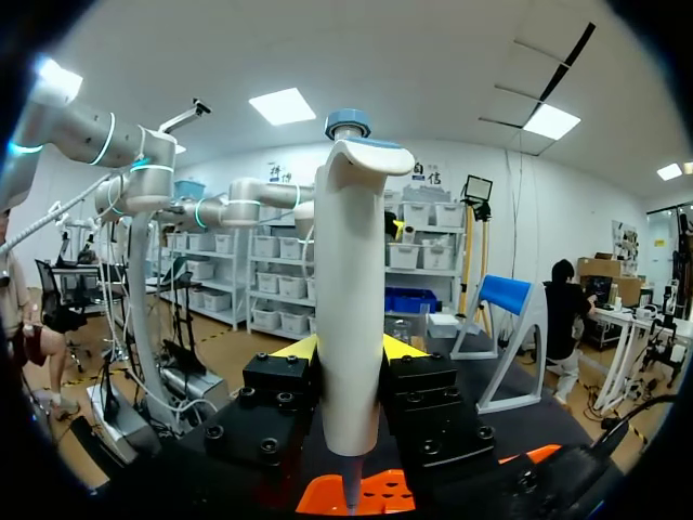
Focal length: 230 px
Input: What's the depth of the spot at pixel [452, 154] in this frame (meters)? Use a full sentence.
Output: Relative to the camera, the spot at pixel [452, 154] sits at a depth of 2.549 meters.
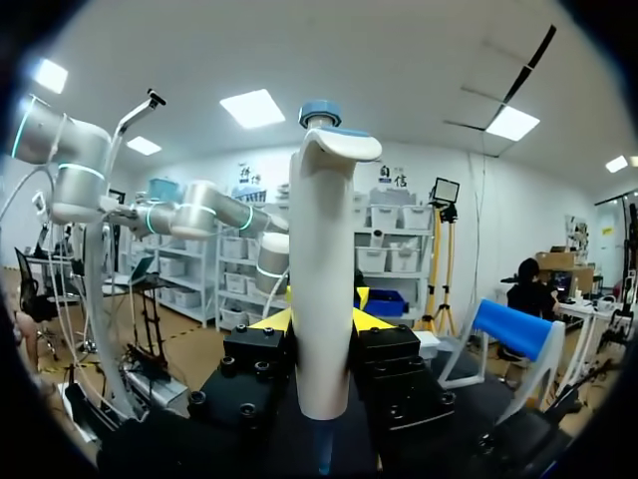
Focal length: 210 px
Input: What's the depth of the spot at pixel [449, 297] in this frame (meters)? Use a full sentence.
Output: Relative to the camera, the spot at pixel [449, 297] sits at a depth of 2.229 meters.
